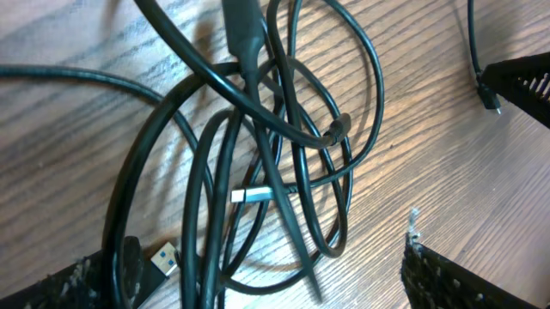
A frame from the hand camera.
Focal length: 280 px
The distance from the camera to the surface at (456, 140) is 25.2 centimetres.
The surface at (121, 154) lies at roughly 13.7 centimetres from the camera.
As the crow flies, the surface at (484, 208) to the surface at (456, 140) is 8.9 centimetres.
The surface at (528, 209) has a depth from the camera of 32.4 centimetres.
The depth of the surface at (316, 44) is 17.8 centimetres.
